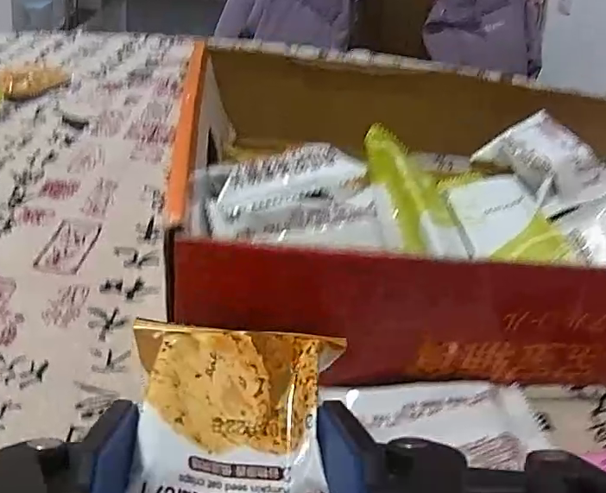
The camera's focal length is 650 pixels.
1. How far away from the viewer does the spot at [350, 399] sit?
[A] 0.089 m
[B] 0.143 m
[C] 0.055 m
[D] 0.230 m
[D] 0.230 m
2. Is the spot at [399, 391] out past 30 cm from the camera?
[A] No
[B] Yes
[A] No
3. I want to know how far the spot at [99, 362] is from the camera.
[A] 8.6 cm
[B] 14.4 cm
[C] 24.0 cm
[C] 24.0 cm
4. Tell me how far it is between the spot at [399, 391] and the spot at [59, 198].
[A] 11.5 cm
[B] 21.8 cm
[B] 21.8 cm
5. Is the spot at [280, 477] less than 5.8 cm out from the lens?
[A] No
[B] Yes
[A] No
